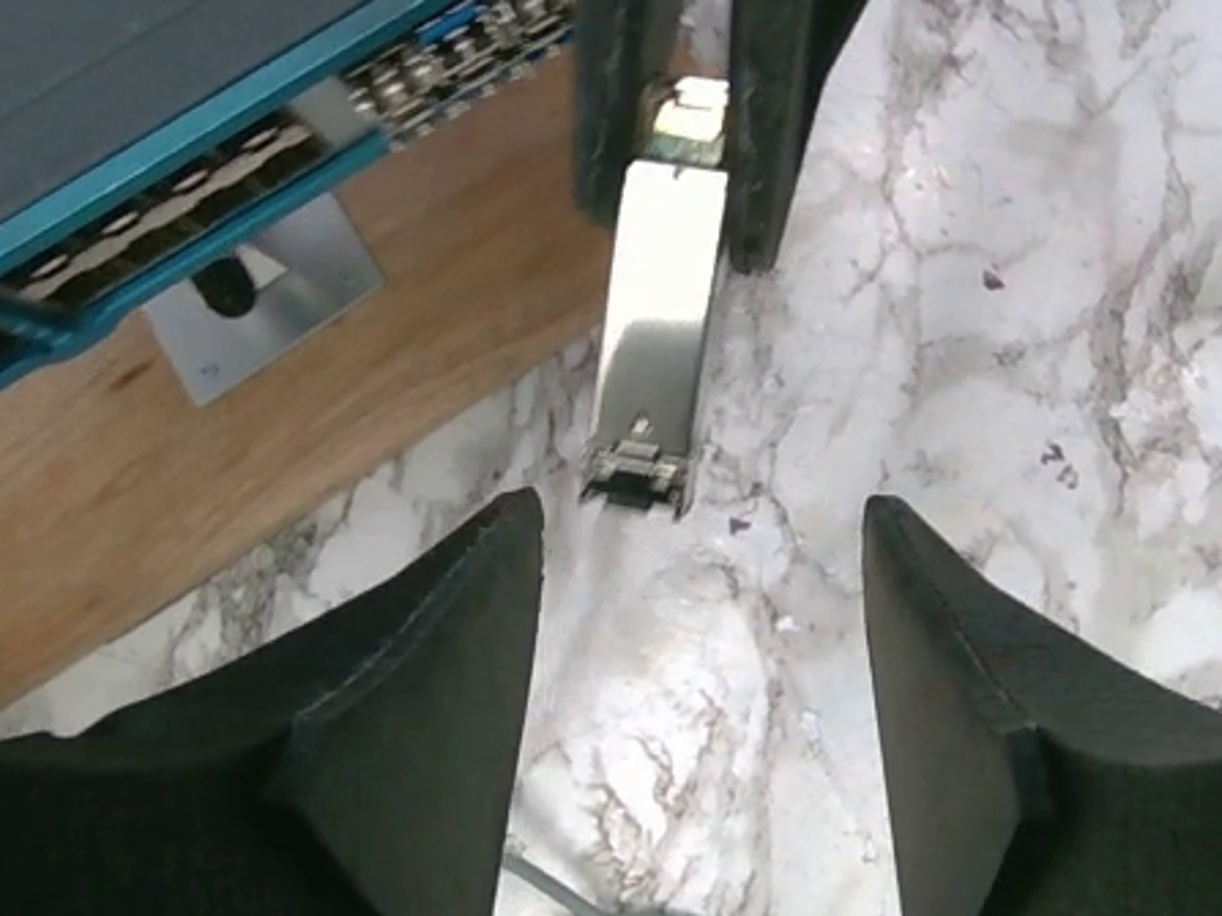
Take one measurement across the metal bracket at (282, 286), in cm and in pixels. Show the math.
True span ≈ 9.9 cm
Edges: (171, 357), (359, 239)
Span in pixels = √((359 − 171)² + (357 − 239)²) = 222 px
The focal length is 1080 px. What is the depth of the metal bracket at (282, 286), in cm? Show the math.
Depth = focal length × true span ÷ span in pixels = 1080 × 9.9 ÷ 222 = 48.2 cm
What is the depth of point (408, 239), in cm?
47.9
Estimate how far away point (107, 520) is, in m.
0.466
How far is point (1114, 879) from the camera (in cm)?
5.4
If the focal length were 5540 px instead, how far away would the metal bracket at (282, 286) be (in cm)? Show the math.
Depth = focal length × true span ÷ span in pixels = 5540 × 9.9 ÷ 222 = 247.1 cm
